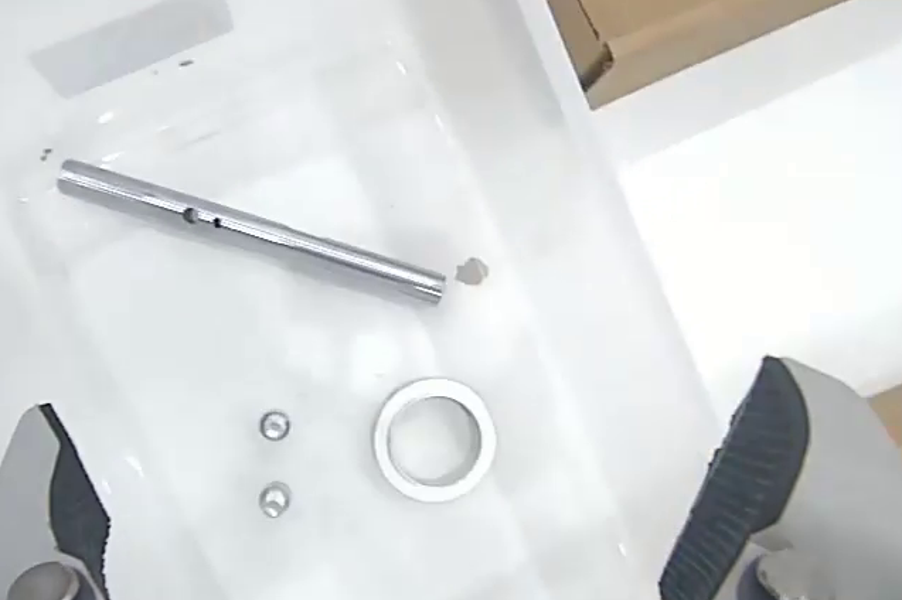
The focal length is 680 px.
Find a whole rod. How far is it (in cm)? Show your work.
Position in the image: (248, 234)
Edge pixels: (59, 173), (445, 288)
Span in the image = √((445 - 59)² + (288 - 173)²) = 403 px
Physical span ≈ 15.7 cm
Depth = focal length · physical span / span in the image = 680 · 15.7 / 403 = 26.5 cm
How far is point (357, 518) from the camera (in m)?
0.28
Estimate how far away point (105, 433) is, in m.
0.27
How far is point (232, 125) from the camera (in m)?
0.27
